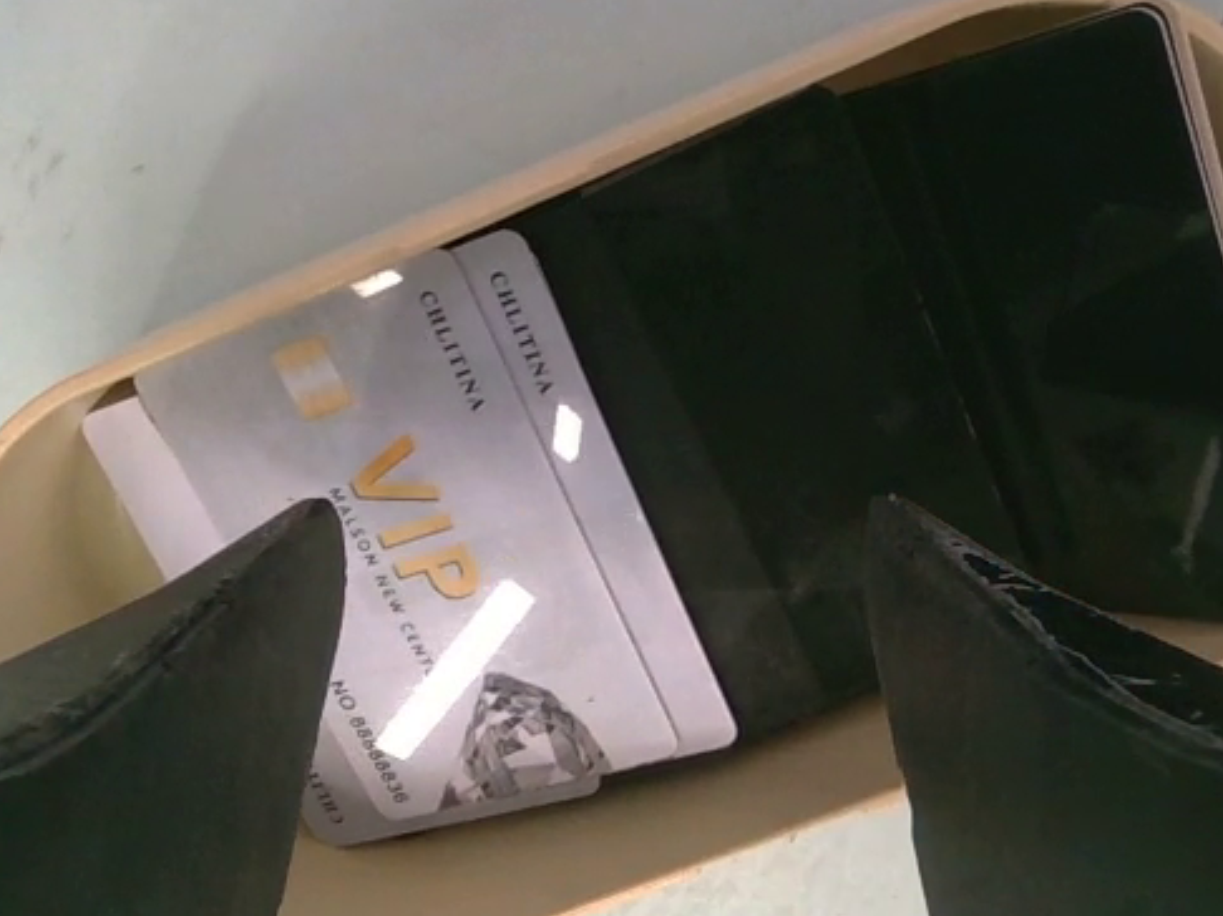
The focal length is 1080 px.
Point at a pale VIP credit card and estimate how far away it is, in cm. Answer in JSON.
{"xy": [351, 406], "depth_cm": 15.2}
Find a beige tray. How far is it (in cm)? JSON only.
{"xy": [403, 904], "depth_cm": 17.0}
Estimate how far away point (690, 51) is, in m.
0.167
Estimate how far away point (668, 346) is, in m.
0.149
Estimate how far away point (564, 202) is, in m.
0.143
